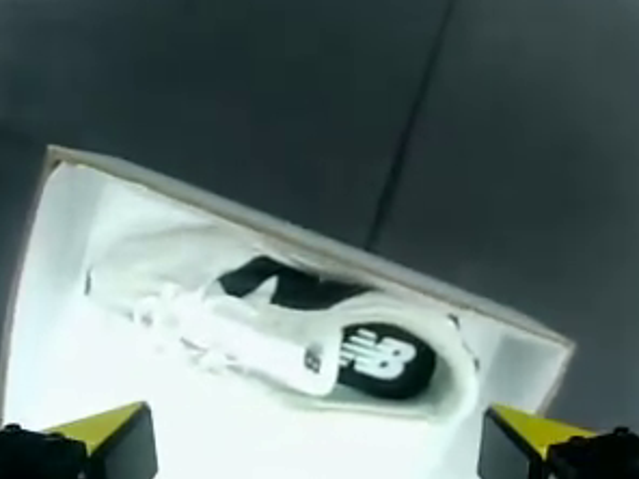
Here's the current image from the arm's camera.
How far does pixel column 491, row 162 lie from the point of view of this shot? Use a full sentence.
The camera's distance to pixel column 491, row 162 comes out to 35.8cm.

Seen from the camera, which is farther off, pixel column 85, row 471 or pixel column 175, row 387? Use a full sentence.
Of pixel column 85, row 471 and pixel column 175, row 387, the more distant from the viewpoint is pixel column 175, row 387.

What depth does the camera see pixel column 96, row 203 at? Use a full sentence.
The z-distance from the camera to pixel column 96, row 203 is 35.4cm.

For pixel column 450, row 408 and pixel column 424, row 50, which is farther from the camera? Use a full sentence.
Of the pair pixel column 450, row 408 and pixel column 424, row 50, the one farther out is pixel column 424, row 50.

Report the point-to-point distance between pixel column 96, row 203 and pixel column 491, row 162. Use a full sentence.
A straight line from pixel column 96, row 203 to pixel column 491, row 162 would be 33.4cm long.

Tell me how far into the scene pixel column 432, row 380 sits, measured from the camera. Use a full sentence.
The distance between the lens and pixel column 432, row 380 is 31.4cm.

